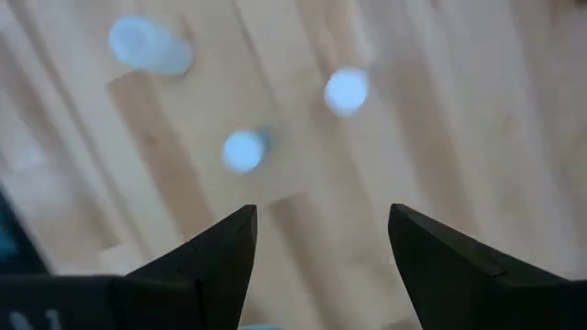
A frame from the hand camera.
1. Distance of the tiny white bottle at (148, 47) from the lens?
199 mm
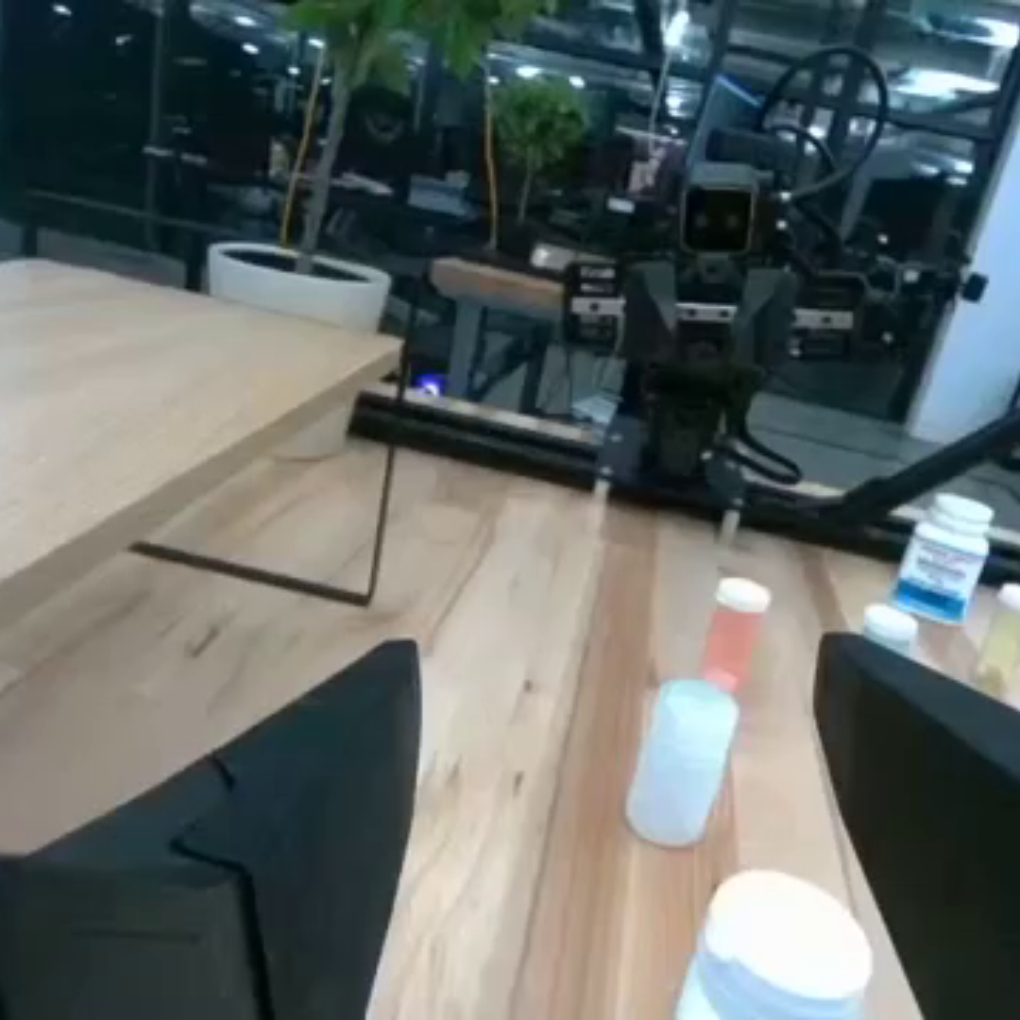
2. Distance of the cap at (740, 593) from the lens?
466 mm
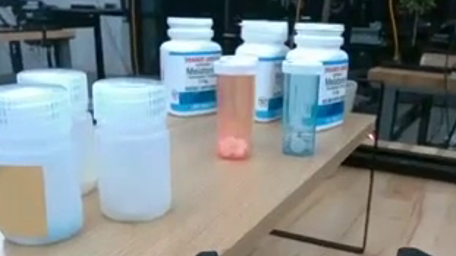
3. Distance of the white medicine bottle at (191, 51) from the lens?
526 mm
